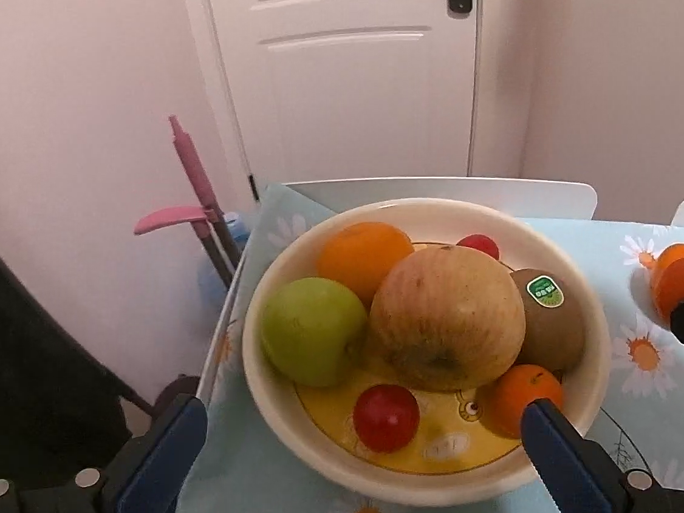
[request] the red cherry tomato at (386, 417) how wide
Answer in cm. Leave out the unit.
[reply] 2.9
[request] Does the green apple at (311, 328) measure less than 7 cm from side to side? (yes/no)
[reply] yes
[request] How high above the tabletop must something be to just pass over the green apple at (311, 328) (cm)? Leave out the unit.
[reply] 5.3
